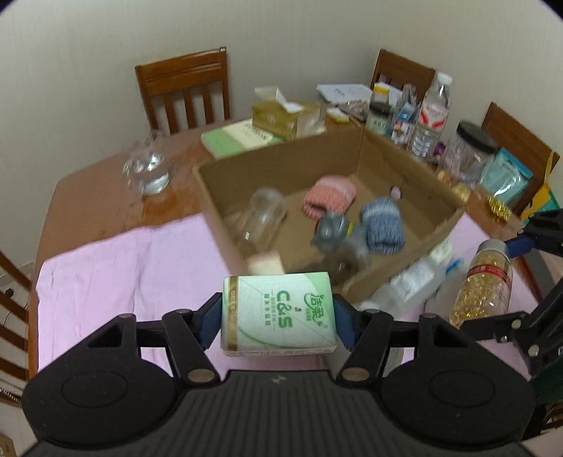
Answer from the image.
the green tissue pack located at (278,311) camera distance ... 13 centimeters
the surface at (332,53) to the surface at (258,18) depth separation ... 25 centimeters
the pink cloth located at (106,266) z distance from camera ... 32 centimeters
sensor-to-surface at (196,175) distance ... 29 centimeters
distance from the surface at (481,212) to the surface at (400,173) ... 25 centimeters
the surface at (226,204) camera distance ... 37 centimeters
farthest of the surface at (400,173) and the surface at (241,267) ... the surface at (400,173)
